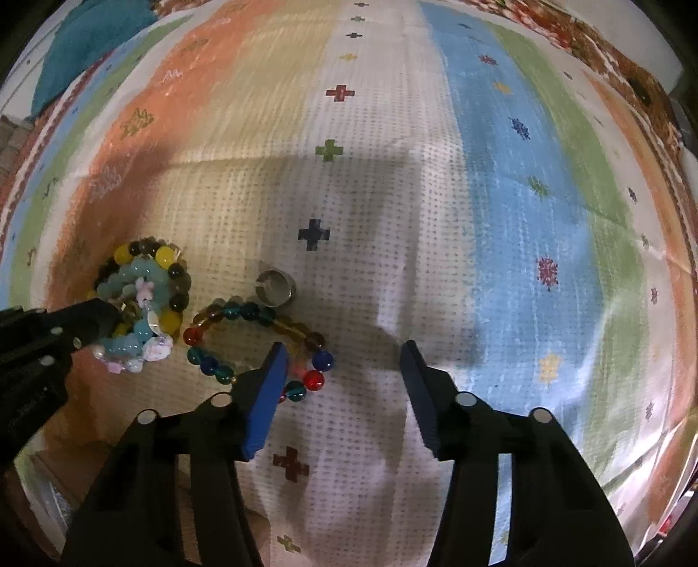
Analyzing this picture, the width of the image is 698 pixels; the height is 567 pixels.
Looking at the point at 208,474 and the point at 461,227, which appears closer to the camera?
the point at 208,474

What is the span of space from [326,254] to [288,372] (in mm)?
59

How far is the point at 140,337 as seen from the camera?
107mm

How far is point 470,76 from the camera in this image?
169 mm

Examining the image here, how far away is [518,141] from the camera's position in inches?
5.95

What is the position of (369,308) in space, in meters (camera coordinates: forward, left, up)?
(0.124, -0.010, -0.011)

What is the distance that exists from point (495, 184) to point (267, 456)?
0.652 ft

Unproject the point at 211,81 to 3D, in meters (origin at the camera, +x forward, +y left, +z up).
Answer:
(0.164, 0.122, 0.182)

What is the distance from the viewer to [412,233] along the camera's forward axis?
0.132 meters

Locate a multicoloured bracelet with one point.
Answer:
(218, 319)

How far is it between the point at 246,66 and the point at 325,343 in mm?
241

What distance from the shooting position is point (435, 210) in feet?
0.443

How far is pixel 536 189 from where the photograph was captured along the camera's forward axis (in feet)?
0.465

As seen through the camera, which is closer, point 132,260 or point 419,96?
point 132,260

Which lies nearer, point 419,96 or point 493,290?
point 493,290

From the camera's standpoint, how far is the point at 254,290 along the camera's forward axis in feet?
0.414

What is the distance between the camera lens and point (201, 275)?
128mm

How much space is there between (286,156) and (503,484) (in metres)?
0.229
